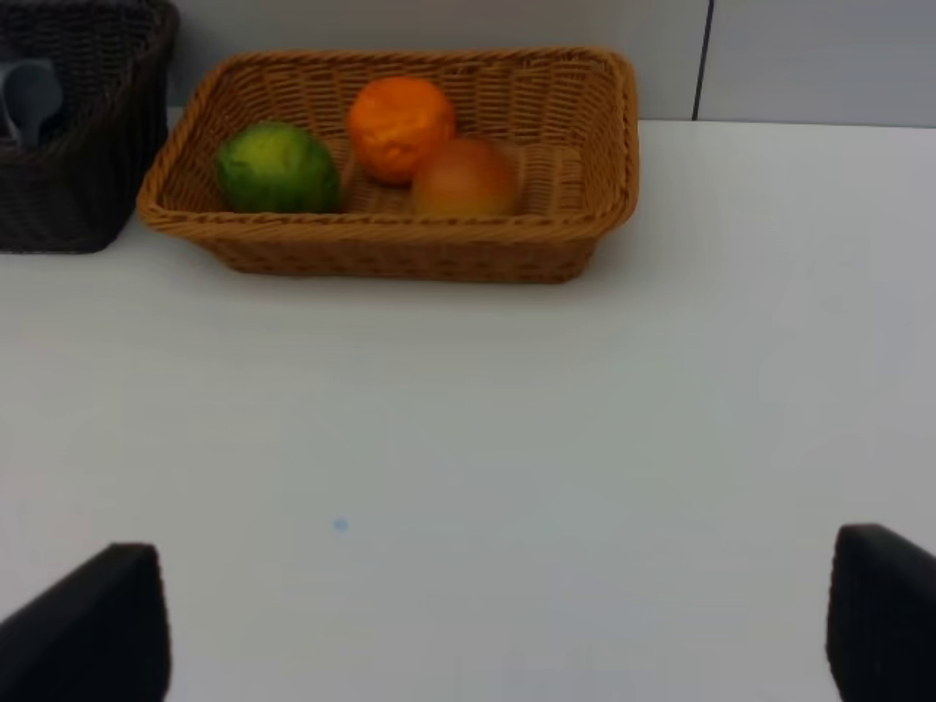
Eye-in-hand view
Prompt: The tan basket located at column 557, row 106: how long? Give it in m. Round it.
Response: Roughly 0.30 m at its longest.

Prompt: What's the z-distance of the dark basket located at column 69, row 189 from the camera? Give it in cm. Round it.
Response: It's roughly 55 cm from the lens.

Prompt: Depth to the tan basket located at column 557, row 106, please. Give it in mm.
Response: It's 644 mm away.

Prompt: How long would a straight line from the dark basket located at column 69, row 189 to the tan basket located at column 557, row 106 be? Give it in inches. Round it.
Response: That's roughly 13 in.

